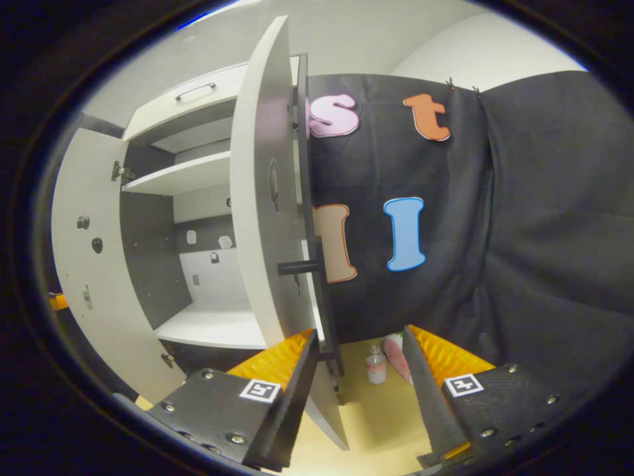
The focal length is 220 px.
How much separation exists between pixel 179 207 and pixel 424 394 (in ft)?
2.688

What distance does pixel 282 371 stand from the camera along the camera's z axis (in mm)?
88

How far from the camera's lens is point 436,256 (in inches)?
27.78

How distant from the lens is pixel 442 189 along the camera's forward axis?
664mm

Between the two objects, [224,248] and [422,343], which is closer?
[422,343]

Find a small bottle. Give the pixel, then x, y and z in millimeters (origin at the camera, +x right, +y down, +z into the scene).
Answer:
(376, 367), at (169, 472, 544)

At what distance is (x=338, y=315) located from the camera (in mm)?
780

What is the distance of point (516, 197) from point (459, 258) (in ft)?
1.187

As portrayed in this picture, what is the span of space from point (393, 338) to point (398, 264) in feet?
1.038

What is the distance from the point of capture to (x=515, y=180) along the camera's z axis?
0.483m

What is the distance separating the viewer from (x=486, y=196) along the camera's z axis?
2.022ft

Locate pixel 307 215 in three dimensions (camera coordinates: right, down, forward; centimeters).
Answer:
(-1.6, -4.2, 34.5)

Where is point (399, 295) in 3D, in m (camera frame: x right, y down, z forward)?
(0.318, 0.259, 0.753)

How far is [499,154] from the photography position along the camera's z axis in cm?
53.0

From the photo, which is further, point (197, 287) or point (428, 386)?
point (197, 287)

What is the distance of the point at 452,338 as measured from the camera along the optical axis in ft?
2.551

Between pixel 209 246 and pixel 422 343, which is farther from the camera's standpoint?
pixel 209 246

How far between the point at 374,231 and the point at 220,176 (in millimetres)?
535
